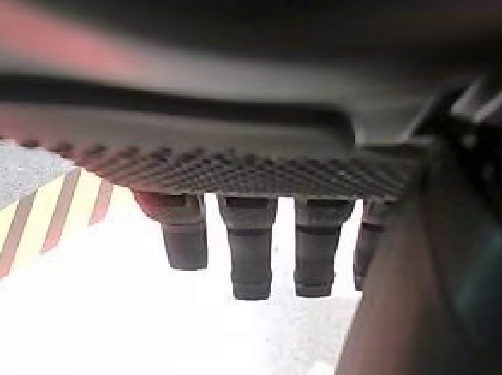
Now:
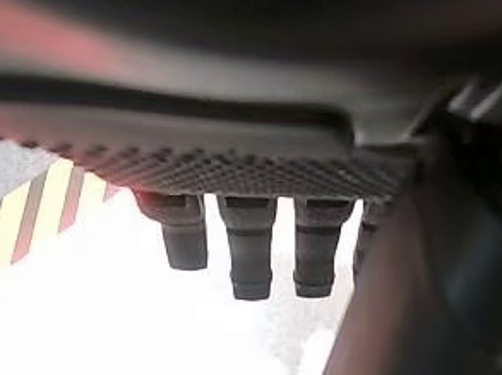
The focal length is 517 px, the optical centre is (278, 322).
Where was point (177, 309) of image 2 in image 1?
[200, 307]
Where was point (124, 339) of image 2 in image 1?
[145, 334]
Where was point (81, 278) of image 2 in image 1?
[107, 271]
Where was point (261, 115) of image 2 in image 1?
on the gripper
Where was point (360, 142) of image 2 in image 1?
on the gripper
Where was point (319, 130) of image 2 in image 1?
on the gripper
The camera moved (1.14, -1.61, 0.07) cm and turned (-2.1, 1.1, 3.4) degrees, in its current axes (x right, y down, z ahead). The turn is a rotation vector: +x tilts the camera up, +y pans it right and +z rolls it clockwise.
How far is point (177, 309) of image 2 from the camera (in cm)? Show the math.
Same point in image 1: (200, 307)
Lens distortion: small
With the camera's turn undone = (200, 307) rotated by (2.1, -1.1, -3.4) degrees = (188, 293)
Shift in y = 293 - 309 = -16 px
Pixels from centre = 293 - 322 = -29 px
Depth = (focal length * move down - pixels from centre * move ahead) / shift = (517 * (-1.61) - (-29) * 0.07) / (-16) = (-832.37 - (-2.03)) / (-16) = -830.34 / (-16) = 51.9 cm
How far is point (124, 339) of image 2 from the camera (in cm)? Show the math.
Same point in image 1: (145, 334)
Lens distortion: small
With the camera's turn undone = (145, 334) rotated by (2.1, -1.1, -3.4) degrees = (135, 323)
Shift in y = 323 - 339 = -16 px
Pixels from centre = 323 - 322 = 1 px
Depth = (focal length * move down - pixels from centre * move ahead) / shift = (517 * (-1.61) - 1 * 0.07) / (-16) = (-832.37 - 0.07) / (-16) = -832.44 / (-16) = 52.0 cm
